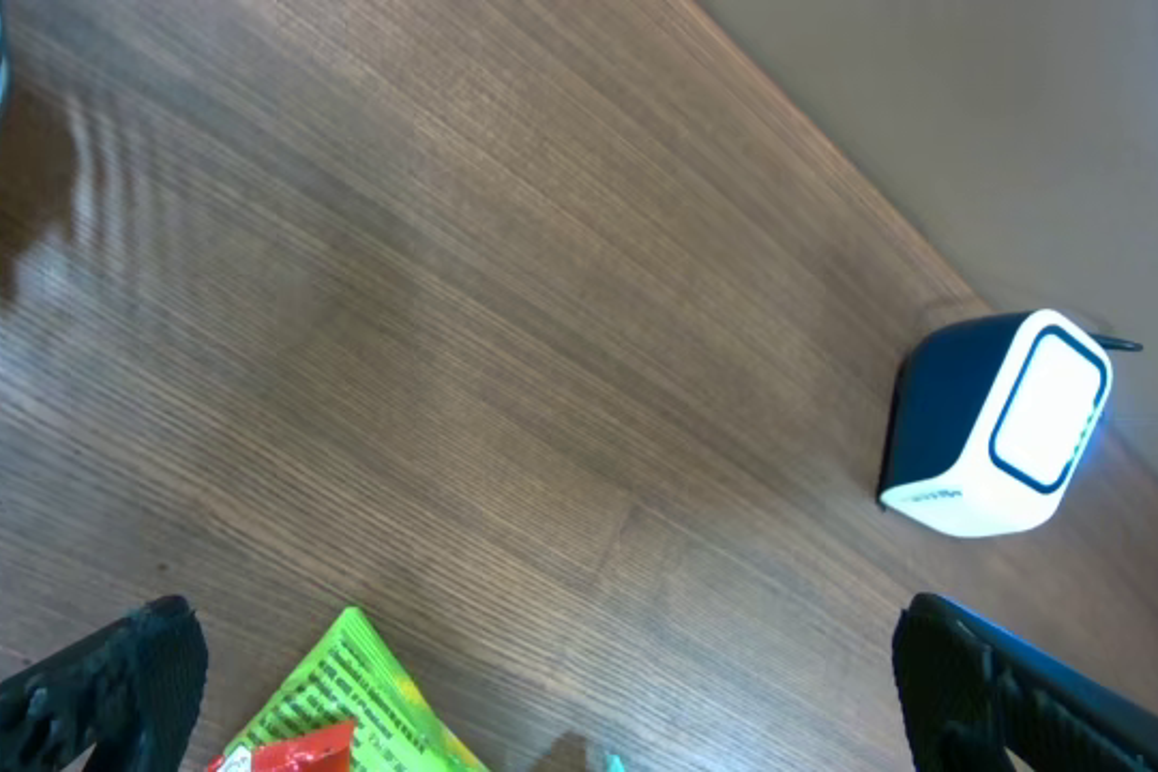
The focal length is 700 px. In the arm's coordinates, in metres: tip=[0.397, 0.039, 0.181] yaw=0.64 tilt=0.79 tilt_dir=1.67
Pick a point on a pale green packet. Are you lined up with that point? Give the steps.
Pale green packet: at (348, 683)
Where the gripper would land if lowered straight down: (314, 566)
Offset right in the image ≈ 0.008 m
Offset up in the image ≈ -0.036 m
Image right, in the arm's axes = (cos(yaw), sin(yaw)) = (cos(0.64), sin(0.64)) = (0.802, 0.597)
Image up, in the arm's axes = (-sin(yaw), cos(yaw)) = (-0.597, 0.802)
Move = offset right · image right + offset up · image up = 0.008 · (0.802, 0.597) + (-0.036) · (-0.597, 0.802) = (0.028, -0.024) m
Goal = tip + move = (0.397, 0.039) + (0.028, -0.024) = (0.425, 0.015) m
Distance to move = √(0.028² + (-0.024)²) = 0.037 m
Lined up (within 0.02 m)? 0.037 ≥ 0.02, so no
